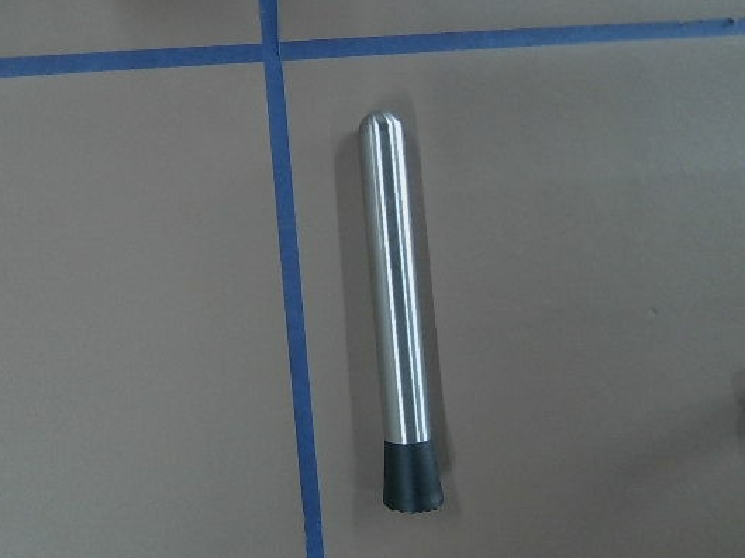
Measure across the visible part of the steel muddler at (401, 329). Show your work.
Real size ≈ 20.7 cm
Edge pixels: (387, 113), (414, 511)
Size in the image = √((414 − 387)² + (511 − 113)²) = 399 px
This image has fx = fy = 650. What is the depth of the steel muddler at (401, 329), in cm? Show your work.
Distance = focal length × real size / size in the image = 650 × 20.7 / 399 = 33.7 cm
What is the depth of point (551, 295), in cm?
36.8
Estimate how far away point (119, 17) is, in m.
0.339
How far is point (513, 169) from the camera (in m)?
0.364
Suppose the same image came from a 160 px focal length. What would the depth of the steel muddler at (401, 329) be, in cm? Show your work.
Distance = focal length × real size / size in the image = 160 × 20.7 / 399 = 8.3 cm
